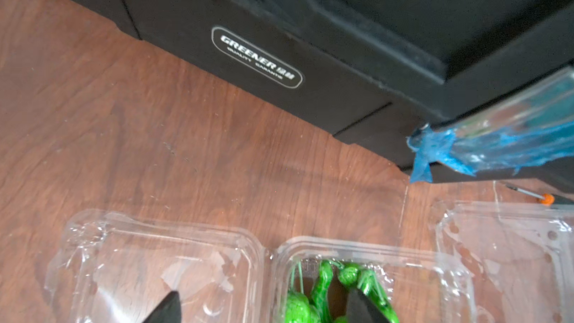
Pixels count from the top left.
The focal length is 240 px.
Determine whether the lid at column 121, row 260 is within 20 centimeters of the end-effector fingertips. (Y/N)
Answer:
Y
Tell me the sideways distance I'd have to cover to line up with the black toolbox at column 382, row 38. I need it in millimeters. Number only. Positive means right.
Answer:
+45
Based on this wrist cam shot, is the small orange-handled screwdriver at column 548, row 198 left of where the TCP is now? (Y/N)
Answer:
N
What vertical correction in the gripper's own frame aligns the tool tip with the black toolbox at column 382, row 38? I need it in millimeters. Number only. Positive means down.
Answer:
-85
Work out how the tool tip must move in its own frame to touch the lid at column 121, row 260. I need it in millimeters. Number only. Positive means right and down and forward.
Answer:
(-100, +43, +53)
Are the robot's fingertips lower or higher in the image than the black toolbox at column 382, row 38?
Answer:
lower
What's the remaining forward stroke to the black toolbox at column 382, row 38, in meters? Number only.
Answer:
0.041
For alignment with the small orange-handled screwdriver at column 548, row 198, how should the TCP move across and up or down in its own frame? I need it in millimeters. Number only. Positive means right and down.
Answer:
(+291, +58)
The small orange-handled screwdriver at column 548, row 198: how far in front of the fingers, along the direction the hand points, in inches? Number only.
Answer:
5.5
